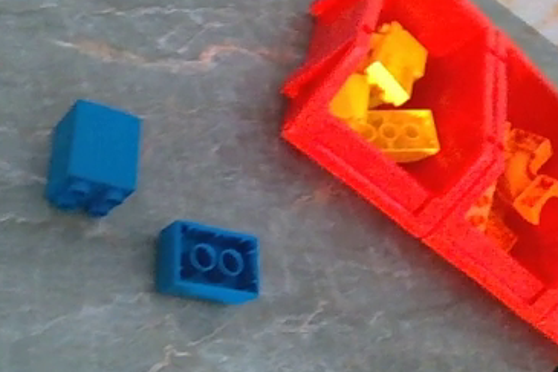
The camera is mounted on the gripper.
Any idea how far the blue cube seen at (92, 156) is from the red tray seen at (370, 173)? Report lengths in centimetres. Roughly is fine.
About 18 centimetres

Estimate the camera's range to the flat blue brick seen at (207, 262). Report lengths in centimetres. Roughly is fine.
About 29 centimetres

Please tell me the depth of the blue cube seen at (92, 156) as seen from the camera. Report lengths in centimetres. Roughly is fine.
About 26 centimetres

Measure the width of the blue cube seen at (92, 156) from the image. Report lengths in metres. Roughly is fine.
About 0.04 metres

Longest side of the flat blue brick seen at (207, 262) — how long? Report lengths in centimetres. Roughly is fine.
About 5 centimetres

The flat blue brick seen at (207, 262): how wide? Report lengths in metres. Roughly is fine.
About 0.03 metres

